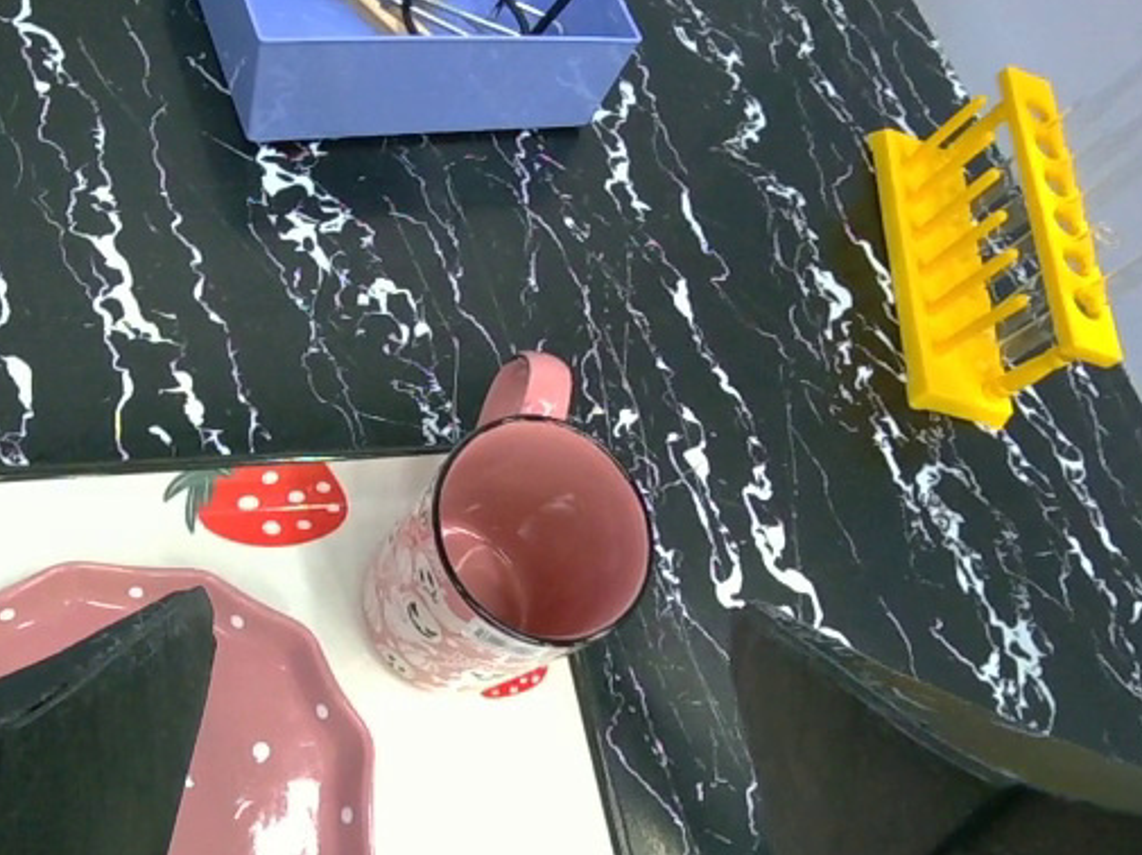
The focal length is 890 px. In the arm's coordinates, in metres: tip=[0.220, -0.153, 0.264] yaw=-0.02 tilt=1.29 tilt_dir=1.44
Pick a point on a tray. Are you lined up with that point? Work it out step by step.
Tray: at (491, 804)
Spot straight below the gripper: (276, 765)
Gap right in the picture ≈ 0.097 m
Gap up in the picture ≈ -0.012 m
Picture right, in the arm's axes = (cos(yaw), sin(yaw)) = (cos(-0.02), sin(-0.02)) = (1.000, -0.020)
Picture up, in the arm's axes = (-sin(yaw), cos(yaw)) = (0.020, 1.000)
Move = gap right × picture right + gap up × picture up = 0.097 × (1.000, -0.020) + (-0.012) × (0.020, 1.000) = (0.097, -0.014) m
Goal = tip + move = (0.220, -0.153) + (0.097, -0.014) = (0.317, -0.167) m
Distance to move = √(0.097² + (-0.014)²) = 0.098 m
Lined up (within 0.02 m)? 0.098 ≥ 0.02, so no
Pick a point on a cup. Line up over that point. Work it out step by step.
Cup: at (516, 562)
Spot straight below the gripper: (276, 765)
Gap right in the picture ≈ 0.102 m
Gap up in the picture ≈ 0.096 m
Picture right, in the arm's axes = (cos(yaw), sin(yaw)) = (cos(-0.02), sin(-0.02)) = (1.000, -0.020)
Picture up, in the arm's axes = (-sin(yaw), cos(yaw)) = (0.020, 1.000)
Move = gap right × picture right + gap up × picture up = 0.102 × (1.000, -0.020) + 0.096 × (0.020, 1.000) = (0.104, 0.094) m
Goal = tip + move = (0.220, -0.153) + (0.104, 0.094) = (0.324, -0.059) m
Distance to move = √(0.104² + 0.094²) = 0.140 m
Lined up to begin with (within 0.02 m)? 0.140 ≥ 0.02, so no
